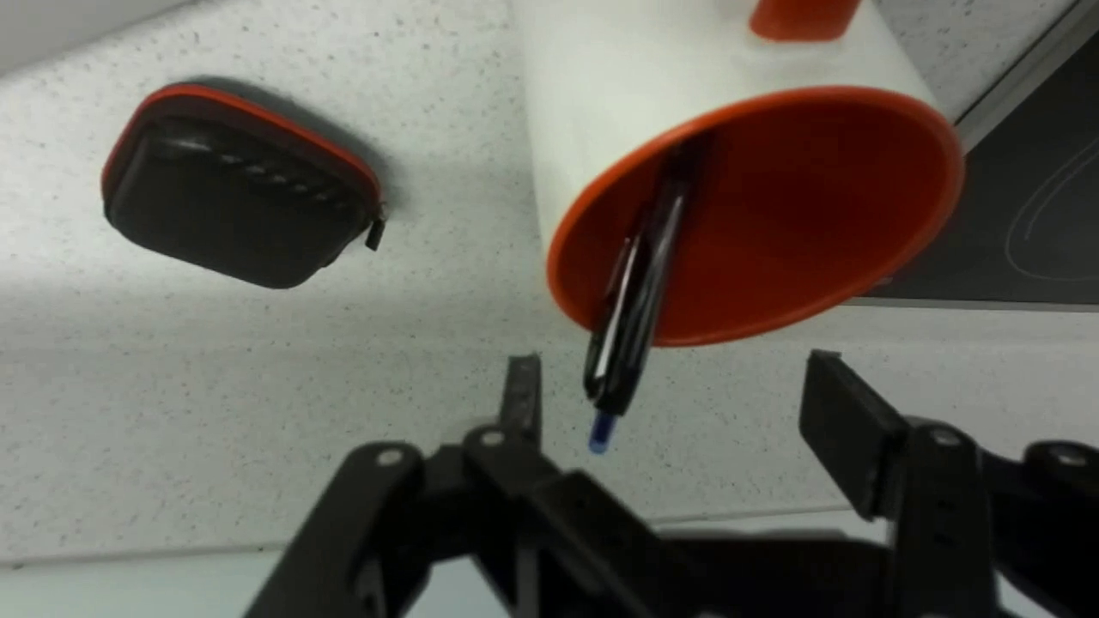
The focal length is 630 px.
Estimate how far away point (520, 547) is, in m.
0.101
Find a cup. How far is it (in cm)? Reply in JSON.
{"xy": [652, 77], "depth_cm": 10.6}
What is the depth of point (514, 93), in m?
0.209
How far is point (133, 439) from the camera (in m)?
0.288
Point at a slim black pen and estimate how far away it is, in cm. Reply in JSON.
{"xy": [646, 313], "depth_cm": 14.4}
